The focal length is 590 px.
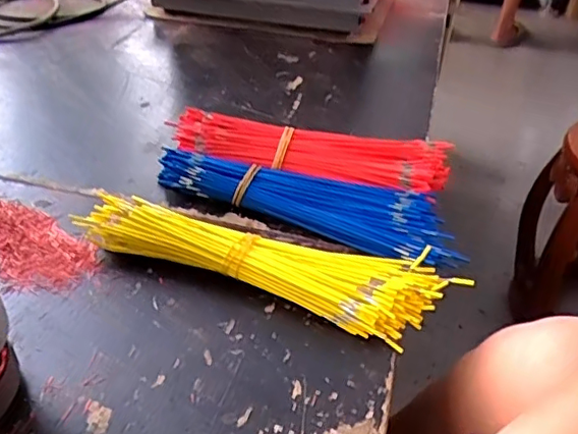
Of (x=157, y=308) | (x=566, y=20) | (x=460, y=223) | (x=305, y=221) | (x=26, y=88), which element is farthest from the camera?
(x=566, y=20)

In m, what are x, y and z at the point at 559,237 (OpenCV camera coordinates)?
(0.467, 0.036, 1.016)

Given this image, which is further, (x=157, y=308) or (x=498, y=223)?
(x=498, y=223)

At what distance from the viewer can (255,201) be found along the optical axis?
494 mm

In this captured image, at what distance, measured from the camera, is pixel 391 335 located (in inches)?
15.67

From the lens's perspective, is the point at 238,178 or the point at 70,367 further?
the point at 238,178

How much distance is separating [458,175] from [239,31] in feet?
2.774

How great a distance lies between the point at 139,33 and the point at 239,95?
27.4 centimetres

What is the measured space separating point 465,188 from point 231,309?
118.8 cm

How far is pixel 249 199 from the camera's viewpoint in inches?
19.51

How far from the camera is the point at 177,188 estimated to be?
0.517m

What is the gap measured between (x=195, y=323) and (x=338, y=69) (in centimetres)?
44.8

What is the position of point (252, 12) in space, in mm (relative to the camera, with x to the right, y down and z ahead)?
(-53, -300, 864)

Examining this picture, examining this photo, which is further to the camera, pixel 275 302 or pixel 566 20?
pixel 566 20

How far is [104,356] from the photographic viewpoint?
38.2cm

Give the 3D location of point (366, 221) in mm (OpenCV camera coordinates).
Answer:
(63, 4, 476)

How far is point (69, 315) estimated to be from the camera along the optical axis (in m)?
0.410

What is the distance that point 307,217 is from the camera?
1.585ft

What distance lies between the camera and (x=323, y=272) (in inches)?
16.49

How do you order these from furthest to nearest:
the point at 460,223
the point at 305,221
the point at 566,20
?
the point at 566,20 → the point at 460,223 → the point at 305,221

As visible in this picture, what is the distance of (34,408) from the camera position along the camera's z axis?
351 mm

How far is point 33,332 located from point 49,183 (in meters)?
0.182

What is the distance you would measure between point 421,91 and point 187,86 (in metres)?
0.293
